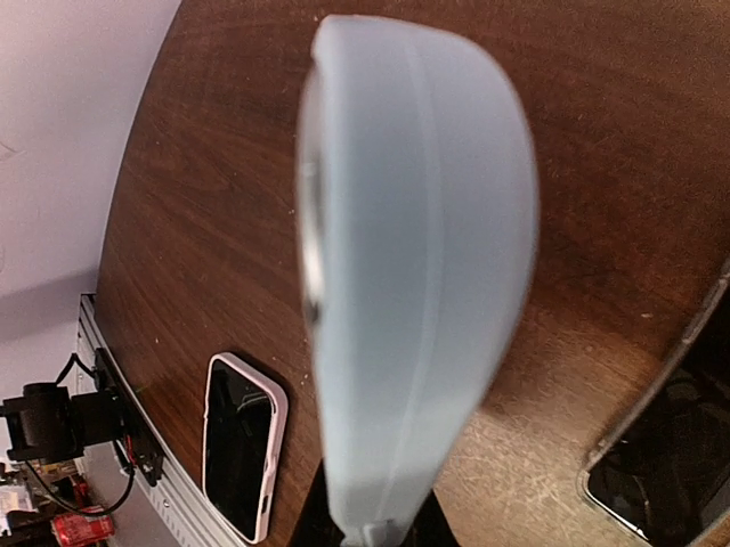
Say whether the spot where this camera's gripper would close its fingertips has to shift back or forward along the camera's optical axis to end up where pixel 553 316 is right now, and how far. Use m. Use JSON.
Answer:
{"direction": "forward", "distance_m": 0.061}

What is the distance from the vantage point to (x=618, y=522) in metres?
0.128

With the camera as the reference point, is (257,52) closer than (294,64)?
No

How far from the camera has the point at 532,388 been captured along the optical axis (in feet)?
0.514

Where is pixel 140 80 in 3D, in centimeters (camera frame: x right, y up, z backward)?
(-30.0, 24.9, -40.2)

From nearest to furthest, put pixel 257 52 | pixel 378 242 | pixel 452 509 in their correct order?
pixel 378 242, pixel 452 509, pixel 257 52

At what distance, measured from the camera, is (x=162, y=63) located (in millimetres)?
361

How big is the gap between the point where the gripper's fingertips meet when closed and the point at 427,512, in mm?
28

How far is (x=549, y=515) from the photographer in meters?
0.147

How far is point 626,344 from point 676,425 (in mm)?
42

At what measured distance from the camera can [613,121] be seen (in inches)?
5.40

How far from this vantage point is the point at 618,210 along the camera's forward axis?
138mm

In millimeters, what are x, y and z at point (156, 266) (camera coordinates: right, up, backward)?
(-206, 4, -334)

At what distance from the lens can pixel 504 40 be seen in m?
0.162

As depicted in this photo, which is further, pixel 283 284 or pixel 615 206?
pixel 283 284

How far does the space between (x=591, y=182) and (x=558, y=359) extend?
0.077m

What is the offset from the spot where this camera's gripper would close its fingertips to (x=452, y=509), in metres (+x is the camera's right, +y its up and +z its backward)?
(0.041, -0.072, -0.082)

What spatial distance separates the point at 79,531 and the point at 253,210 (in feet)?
2.167

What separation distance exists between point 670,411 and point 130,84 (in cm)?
59.3

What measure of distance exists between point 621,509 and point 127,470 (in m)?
0.528

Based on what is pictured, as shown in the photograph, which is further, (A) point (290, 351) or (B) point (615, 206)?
(A) point (290, 351)

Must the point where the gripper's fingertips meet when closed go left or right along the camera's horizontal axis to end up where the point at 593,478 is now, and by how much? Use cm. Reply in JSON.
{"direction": "right", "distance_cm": 9.4}

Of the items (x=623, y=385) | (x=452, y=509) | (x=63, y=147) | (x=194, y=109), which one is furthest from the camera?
(x=63, y=147)

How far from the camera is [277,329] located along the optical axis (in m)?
0.240

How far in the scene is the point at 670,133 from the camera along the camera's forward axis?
0.123m

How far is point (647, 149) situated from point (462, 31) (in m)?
0.111

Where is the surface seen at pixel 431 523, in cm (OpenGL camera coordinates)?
(1.2, -4.9, -6.4)
